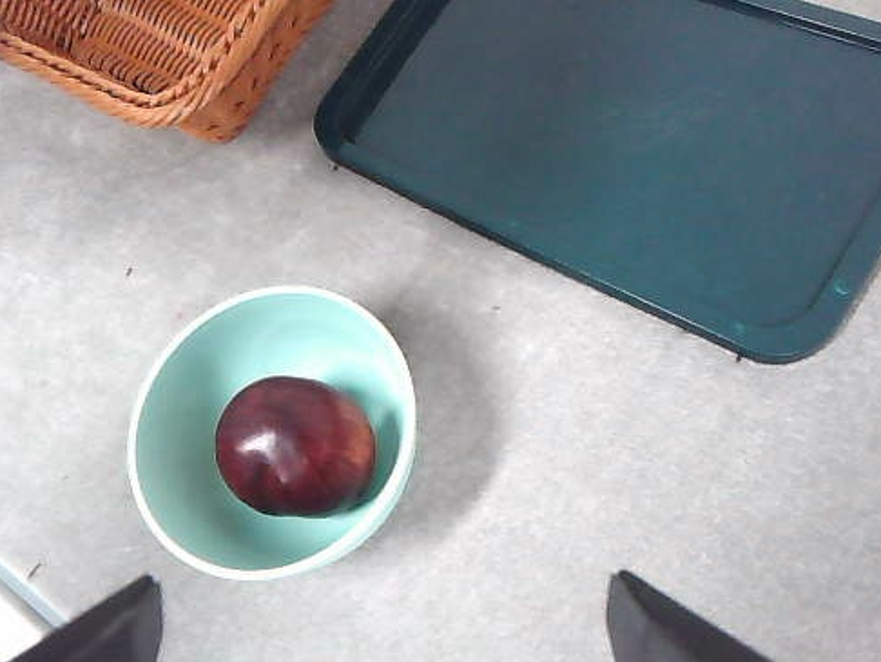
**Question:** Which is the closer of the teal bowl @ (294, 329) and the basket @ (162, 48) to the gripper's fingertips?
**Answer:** the teal bowl

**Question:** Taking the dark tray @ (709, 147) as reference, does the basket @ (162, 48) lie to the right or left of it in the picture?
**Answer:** left

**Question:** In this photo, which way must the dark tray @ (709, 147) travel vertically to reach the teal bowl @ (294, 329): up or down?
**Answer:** down

